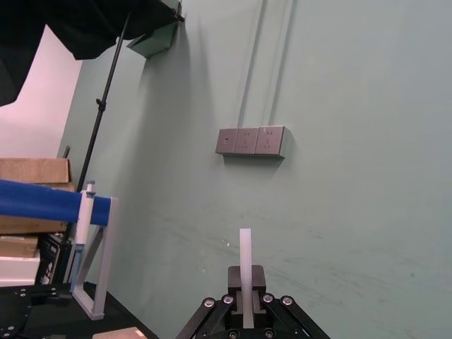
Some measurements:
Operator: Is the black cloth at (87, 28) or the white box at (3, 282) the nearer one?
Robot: the black cloth
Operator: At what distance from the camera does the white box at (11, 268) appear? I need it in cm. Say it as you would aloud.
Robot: one hundred forty-one centimetres
